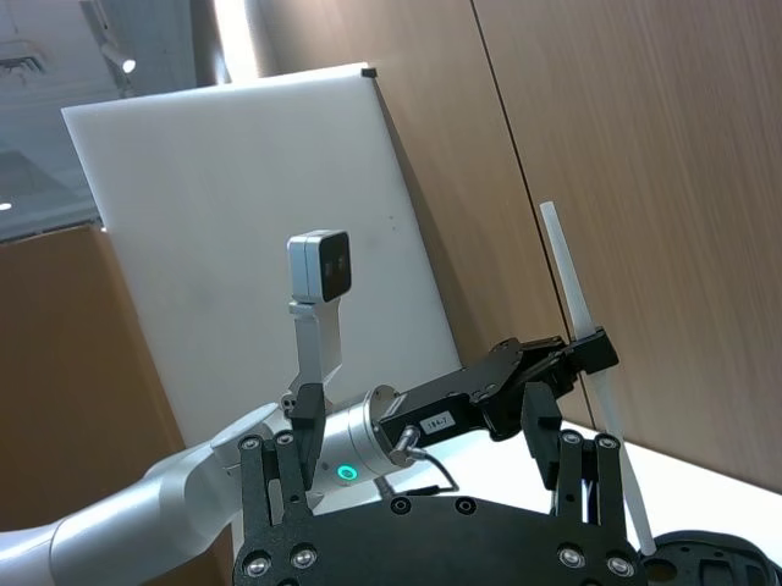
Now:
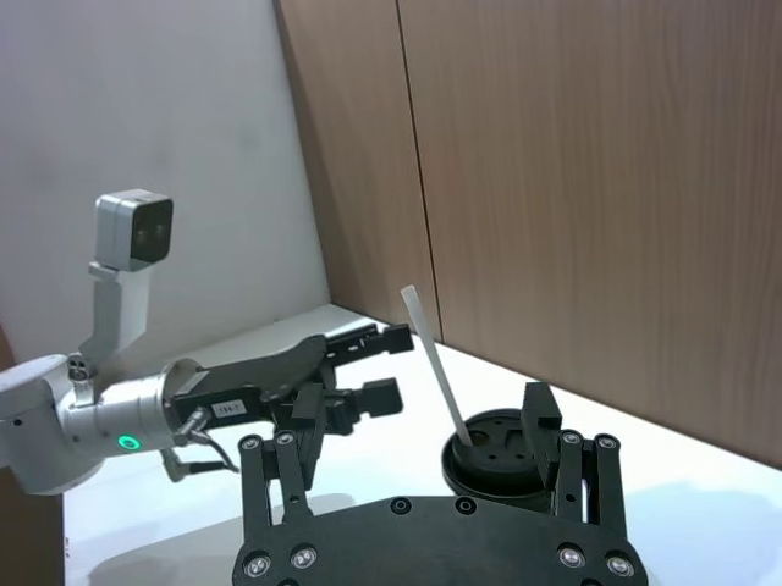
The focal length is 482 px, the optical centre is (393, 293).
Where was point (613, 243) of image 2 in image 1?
out of view
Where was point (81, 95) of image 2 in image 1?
[233, 226]
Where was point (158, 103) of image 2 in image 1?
[293, 220]
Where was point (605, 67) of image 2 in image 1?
[745, 127]
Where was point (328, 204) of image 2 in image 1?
[453, 289]
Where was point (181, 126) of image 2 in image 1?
hidden
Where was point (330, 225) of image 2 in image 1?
[457, 308]
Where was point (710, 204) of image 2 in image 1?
out of view
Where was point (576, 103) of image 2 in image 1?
[715, 167]
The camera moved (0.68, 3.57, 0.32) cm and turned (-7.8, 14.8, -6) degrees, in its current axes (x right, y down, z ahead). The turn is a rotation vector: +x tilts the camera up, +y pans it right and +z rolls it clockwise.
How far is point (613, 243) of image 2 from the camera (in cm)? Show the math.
Same point in image 1: out of view, so can't triangulate
Depth by eye ~ 45.8 cm
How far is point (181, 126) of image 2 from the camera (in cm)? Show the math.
Same point in image 1: hidden, so can't triangulate
Depth by eye ~ 82.3 cm
